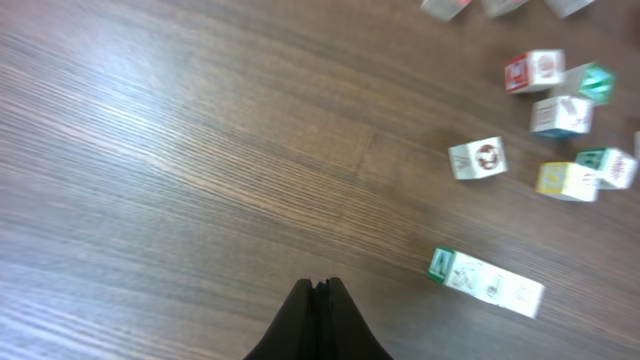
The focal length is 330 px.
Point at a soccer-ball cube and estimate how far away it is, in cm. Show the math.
Pixel: (563, 113)
Endpoints: (562, 96), (562, 137)
Apparent size = 137 - 96 = 41 px
Actual size: about 3.7 cm
Distance from the camera = focal length * actual size / apparent size = 330 * 3.7 / 41 = 29.8 cm
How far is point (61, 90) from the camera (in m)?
0.241
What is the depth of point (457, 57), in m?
0.291
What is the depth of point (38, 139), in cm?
23.9
